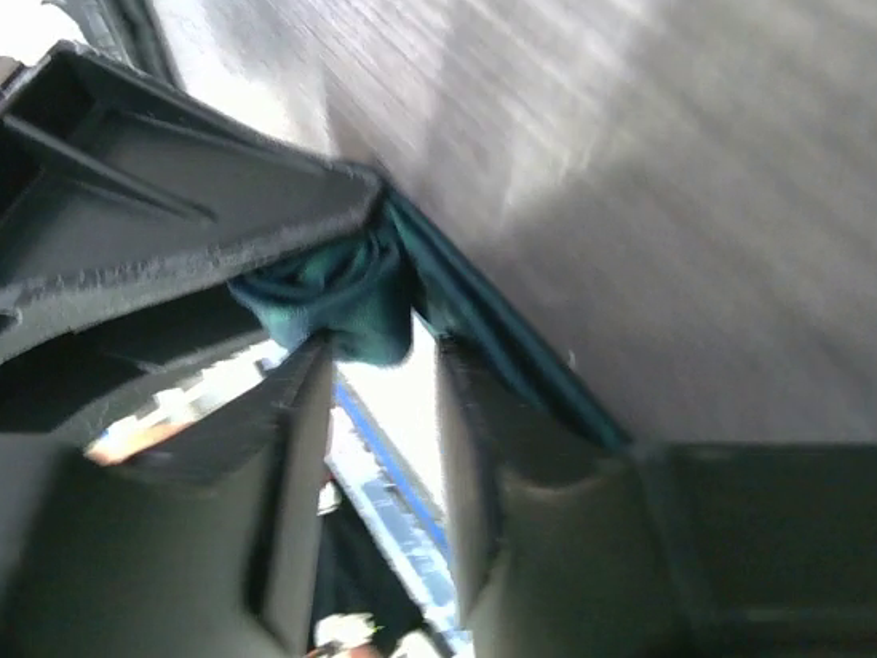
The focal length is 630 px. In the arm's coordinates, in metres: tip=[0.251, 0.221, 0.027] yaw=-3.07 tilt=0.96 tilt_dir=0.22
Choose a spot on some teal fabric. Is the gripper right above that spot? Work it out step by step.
Teal fabric: at (355, 289)
Where the gripper would land: (386, 345)
Offset right in the picture ≈ -0.009 m
Offset up in the picture ≈ 0.016 m
Picture right, in the arm's axes = (cos(yaw), sin(yaw)) = (cos(-3.07), sin(-3.07)) = (-0.997, -0.072)
Picture up, in the arm's axes = (-sin(yaw), cos(yaw)) = (0.072, -0.997)
Move = offset right × picture right + offset up × picture up = -0.009 × (-0.997, -0.072) + 0.016 × (0.072, -0.997) = (0.010, -0.015) m
New position = tip + move = (0.251, 0.221) + (0.010, -0.015) = (0.261, 0.206) m
Distance to move = √(0.010² + (-0.015)²) = 0.018 m
Lined up (within 0.02 m)? 0.018 < 0.02, so yes
